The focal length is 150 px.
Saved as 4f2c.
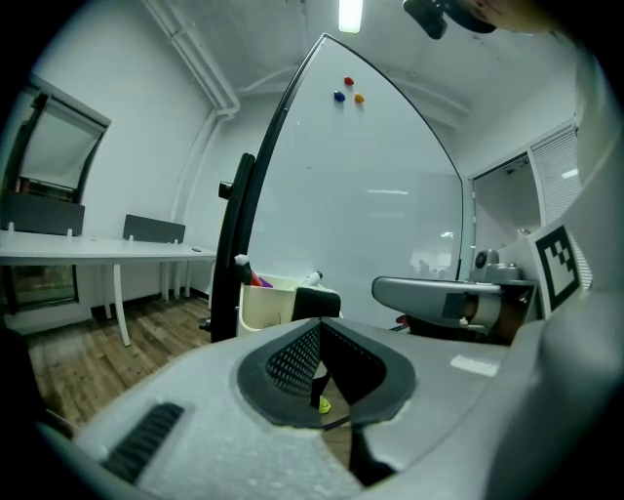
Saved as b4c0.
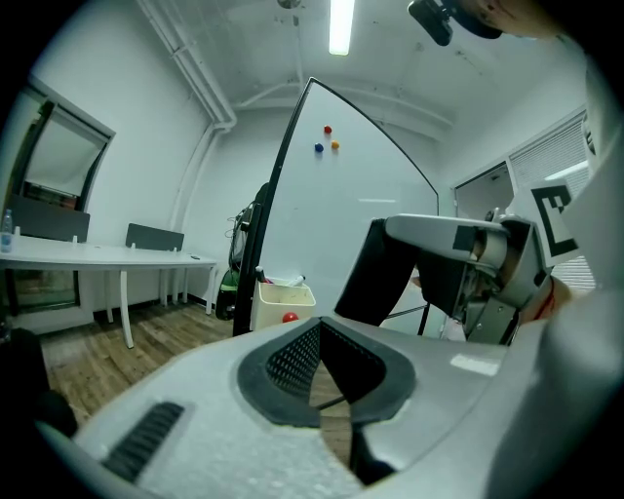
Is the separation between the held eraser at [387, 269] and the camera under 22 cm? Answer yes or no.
Yes

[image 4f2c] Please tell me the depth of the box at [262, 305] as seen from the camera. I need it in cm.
The camera is 16.4 cm from the box at [262, 305].

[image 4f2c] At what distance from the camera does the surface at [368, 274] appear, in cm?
That's 31.1 cm.

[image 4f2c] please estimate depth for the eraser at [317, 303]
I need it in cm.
The camera is 16.1 cm from the eraser at [317, 303].

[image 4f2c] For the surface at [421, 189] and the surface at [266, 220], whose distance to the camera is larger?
The surface at [421, 189] is deeper.

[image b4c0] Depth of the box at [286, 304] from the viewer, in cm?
Depth: 26.5 cm.

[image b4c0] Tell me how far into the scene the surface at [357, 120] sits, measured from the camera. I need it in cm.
Somewhere near 48.8 cm.

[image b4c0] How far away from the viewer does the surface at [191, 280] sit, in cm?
About 178.5 cm from the camera.

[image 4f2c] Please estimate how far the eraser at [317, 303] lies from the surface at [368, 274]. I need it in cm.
18.9 cm or so.

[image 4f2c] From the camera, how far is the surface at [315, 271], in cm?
Roughly 24.9 cm from the viewpoint.

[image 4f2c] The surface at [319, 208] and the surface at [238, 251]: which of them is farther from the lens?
That's the surface at [319, 208].

